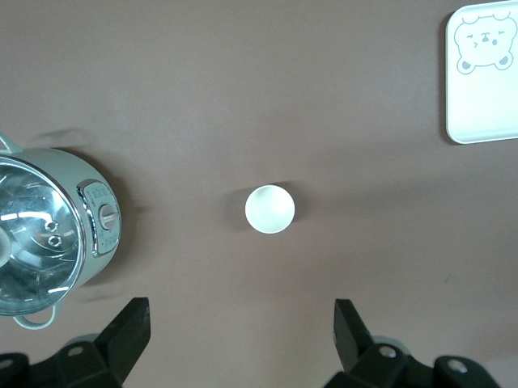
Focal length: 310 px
[request] In the image from the wrist camera, what shift lines the gripper up on the white cup at [270, 205] in centimetres? Reply in plain English.
[reply] Depth aside, aligning with the white cup at [270, 205] needs a move of 2.4cm to the right and 2.0cm up.
[request] Would the white cup at [270, 205] remain out ahead of the end effector after it moves 20cm forward? Answer yes or no.
[reply] Yes
